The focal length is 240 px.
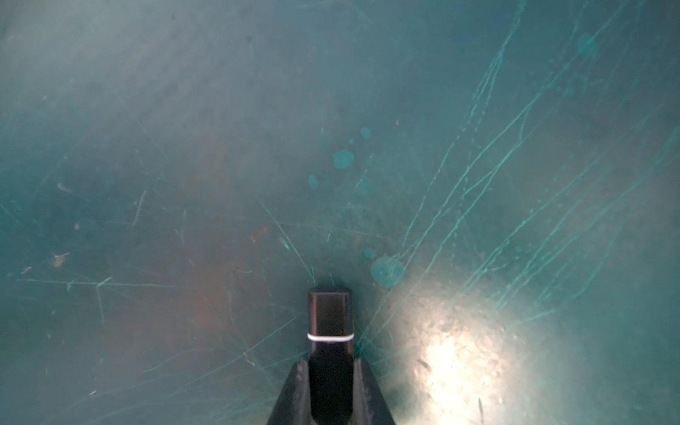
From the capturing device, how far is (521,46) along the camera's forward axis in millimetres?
88

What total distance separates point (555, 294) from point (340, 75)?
0.369ft

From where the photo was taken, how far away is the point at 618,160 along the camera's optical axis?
8.6 cm

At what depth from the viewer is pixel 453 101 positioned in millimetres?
91

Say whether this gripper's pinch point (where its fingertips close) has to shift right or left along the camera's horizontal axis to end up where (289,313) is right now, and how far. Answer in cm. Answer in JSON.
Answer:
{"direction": "left", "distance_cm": 1.9}

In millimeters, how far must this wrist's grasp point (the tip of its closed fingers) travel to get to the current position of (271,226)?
56

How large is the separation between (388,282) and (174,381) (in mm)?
100

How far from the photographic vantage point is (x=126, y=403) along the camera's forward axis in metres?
0.105

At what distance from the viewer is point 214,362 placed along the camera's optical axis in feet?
0.330

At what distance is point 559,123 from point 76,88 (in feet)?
0.653

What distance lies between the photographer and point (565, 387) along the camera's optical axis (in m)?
0.088

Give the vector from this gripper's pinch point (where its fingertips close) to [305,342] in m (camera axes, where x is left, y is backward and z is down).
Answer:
(0.013, -0.001, -0.005)

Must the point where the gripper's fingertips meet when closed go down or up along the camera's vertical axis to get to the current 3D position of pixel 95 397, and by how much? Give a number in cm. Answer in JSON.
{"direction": "down", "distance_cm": 2.3}

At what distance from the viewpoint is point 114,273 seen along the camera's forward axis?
10.5cm

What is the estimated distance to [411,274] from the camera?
0.093 metres

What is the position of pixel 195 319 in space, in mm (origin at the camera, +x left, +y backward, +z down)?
(60, -101, 39)

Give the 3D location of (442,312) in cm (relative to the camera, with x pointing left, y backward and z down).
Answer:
(-4.1, -9.2, 3.3)

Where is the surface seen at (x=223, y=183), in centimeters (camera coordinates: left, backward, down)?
(4.8, -10.0, -1.5)

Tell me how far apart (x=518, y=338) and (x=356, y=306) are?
0.062 m

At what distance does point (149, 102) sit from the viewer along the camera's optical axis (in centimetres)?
10.2

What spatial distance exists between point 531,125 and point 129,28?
168 millimetres

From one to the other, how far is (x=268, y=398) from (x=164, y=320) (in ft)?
0.179
